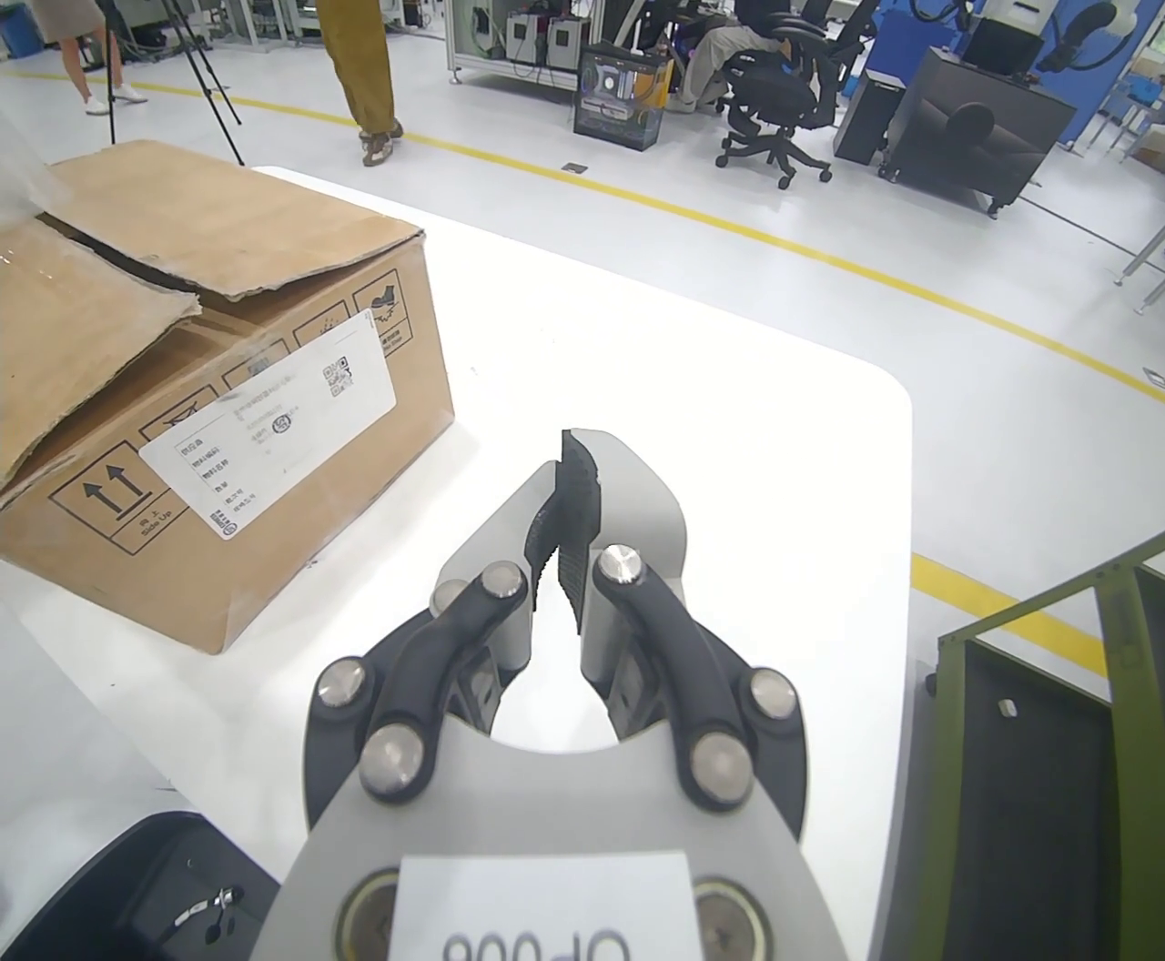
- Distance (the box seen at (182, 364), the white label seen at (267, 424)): 48mm
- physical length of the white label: 127mm
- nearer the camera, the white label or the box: The box
